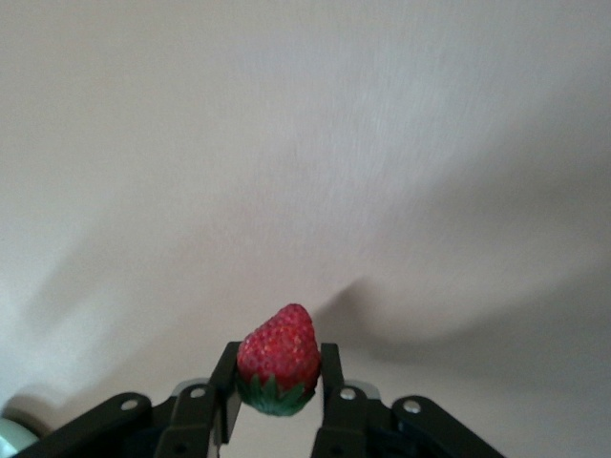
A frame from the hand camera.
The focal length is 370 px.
fingertips to the small red strawberry under 50mm? yes
